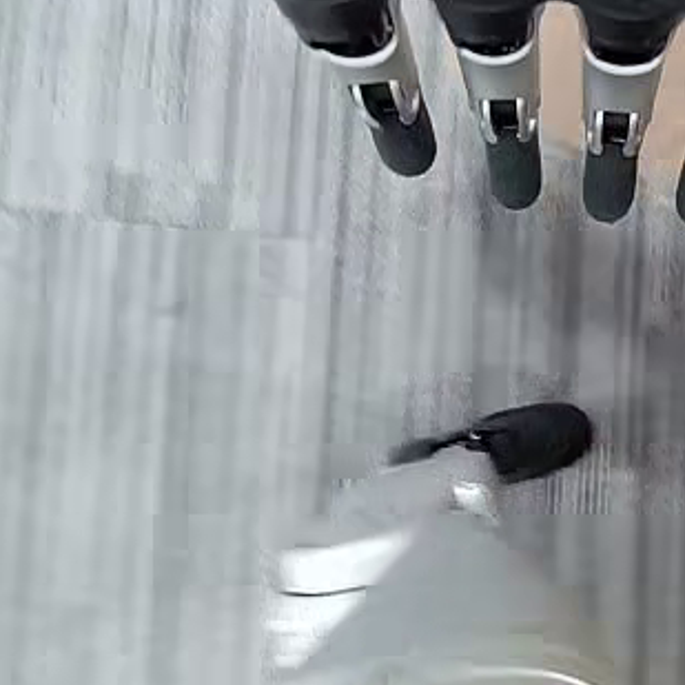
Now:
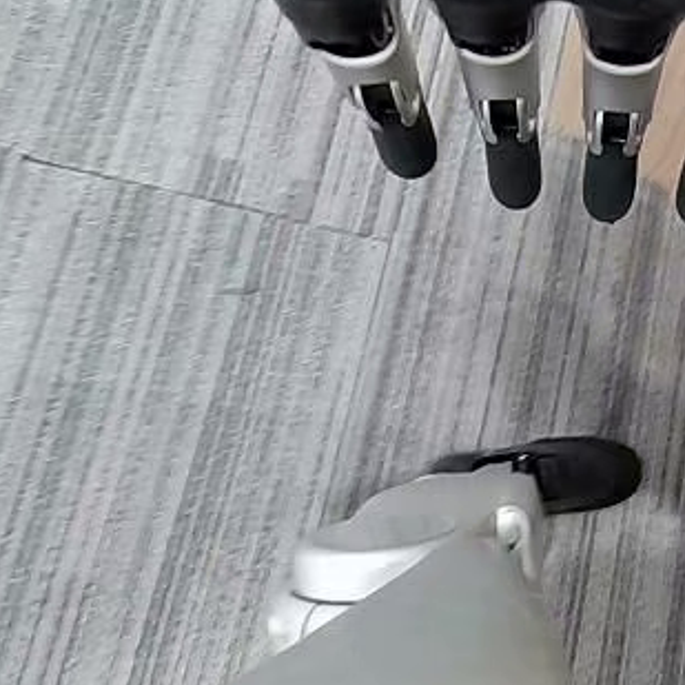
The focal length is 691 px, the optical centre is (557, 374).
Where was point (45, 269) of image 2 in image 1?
out of view
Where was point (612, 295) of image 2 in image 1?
[548, 268]
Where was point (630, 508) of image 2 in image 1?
[587, 468]
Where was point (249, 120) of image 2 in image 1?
[145, 126]
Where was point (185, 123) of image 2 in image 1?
[78, 137]
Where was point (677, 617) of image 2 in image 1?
[641, 561]
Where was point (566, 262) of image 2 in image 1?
[497, 240]
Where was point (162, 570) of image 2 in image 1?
[149, 589]
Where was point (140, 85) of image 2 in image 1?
[23, 102]
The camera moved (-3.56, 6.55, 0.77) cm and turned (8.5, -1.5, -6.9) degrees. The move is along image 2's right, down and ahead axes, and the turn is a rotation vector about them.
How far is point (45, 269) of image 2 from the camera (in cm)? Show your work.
In image 1: out of view, so can't triangulate
Depth by eye ~ 56.6 cm
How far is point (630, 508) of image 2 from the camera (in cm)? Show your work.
In image 1: (587, 468)
Lens distortion: small
Without the rotation = (587, 468) rotated by (-8.5, 1.5, 6.9) degrees = (588, 579)
Disparity in y = 579 - 508 = 71 px
Pixels from centre = 579 - 374 = 205 px
Depth = (focal length * move down - pixels from centre * move ahead) / disparity = (691 * 6.55 - 205 * 0.77) / 71 = (4526.05 - 157.85) / 71 = 4368.2 / 71 = 61.5 cm
